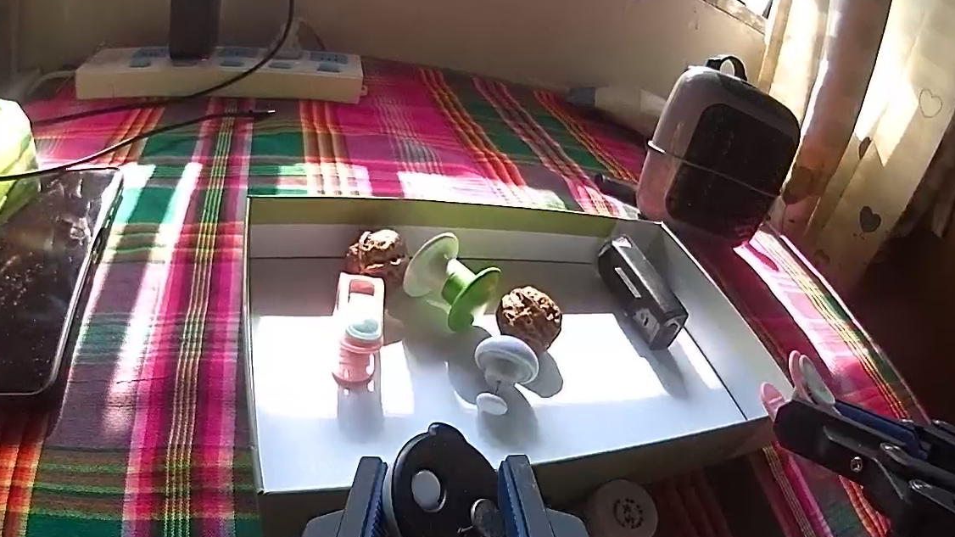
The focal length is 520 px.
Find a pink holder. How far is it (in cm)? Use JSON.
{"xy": [360, 308], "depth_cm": 20.2}
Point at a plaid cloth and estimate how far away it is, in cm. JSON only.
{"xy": [147, 438], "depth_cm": 16.5}
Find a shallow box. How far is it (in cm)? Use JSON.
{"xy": [610, 407], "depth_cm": 22.8}
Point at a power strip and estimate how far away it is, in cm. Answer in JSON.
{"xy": [138, 70], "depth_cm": 34.0}
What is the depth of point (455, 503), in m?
0.110
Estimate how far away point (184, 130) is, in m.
0.324
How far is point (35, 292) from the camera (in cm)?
17.9
